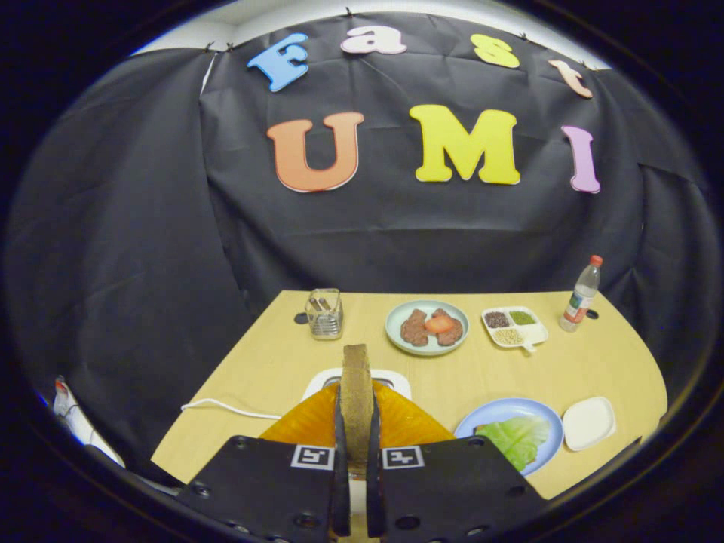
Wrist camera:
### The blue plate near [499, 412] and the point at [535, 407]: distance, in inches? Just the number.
2.8

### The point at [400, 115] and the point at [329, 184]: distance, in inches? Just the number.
14.0

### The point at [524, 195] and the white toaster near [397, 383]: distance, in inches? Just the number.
31.0

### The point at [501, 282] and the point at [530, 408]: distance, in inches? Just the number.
24.3

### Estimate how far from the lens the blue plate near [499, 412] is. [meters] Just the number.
0.295

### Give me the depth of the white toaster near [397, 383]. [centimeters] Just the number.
24.9

